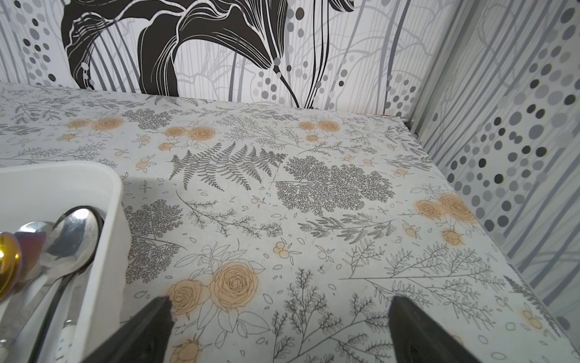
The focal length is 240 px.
How far off is pixel column 53, row 37 from whoever took this picture? Roughly is fine.
Around 15 inches.
How far away does pixel column 301, row 353 sit from the point where this was shot? Roughly is fine.
Around 7 inches.
How far off is pixel column 330, row 322 from whoever took this picture? Roughly is fine.
Around 7 inches.
distance from camera to pixel column 267, row 351? Roughly is fine.
Around 7 inches.
Which sits closer to the camera, pixel column 81, row 150 or pixel column 174, row 280, in this frame?
Pixel column 174, row 280.
What's the distance between pixel column 301, row 353 and pixel column 267, row 351? Roughly is fine.
Around 1 inch.
